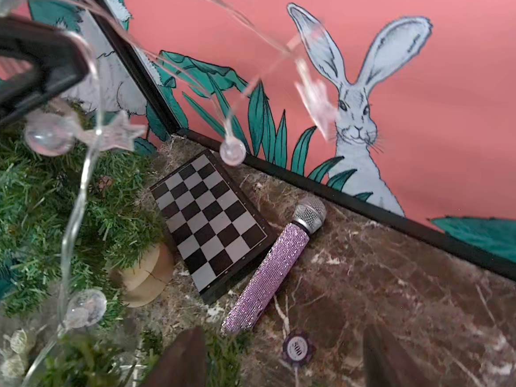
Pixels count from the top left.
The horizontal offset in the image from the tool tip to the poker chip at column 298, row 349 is 0.024 m to the right.
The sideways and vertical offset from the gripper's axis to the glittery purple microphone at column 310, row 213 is 0.046 m to the right and 0.165 m down.
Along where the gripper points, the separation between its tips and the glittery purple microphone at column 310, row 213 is 0.322 m.
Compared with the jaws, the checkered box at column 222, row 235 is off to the left.
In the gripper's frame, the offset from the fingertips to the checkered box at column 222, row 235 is 0.097 m to the left, 0.216 m down and 0.337 m forward.
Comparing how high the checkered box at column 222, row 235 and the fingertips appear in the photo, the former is higher.
